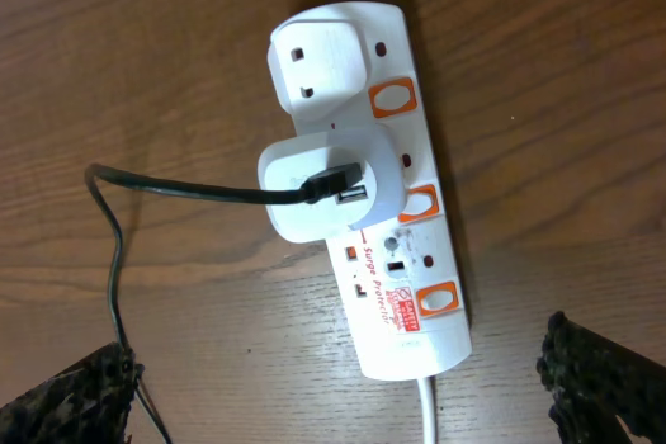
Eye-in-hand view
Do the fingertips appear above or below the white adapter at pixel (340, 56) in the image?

The fingertips appear below the white adapter at pixel (340, 56) in the image.

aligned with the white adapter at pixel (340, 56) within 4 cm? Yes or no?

No

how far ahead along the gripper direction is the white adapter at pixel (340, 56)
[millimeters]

Around 138 mm to go.

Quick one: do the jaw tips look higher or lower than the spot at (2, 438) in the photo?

In the photo, the jaw tips appear higher than the spot at (2, 438).

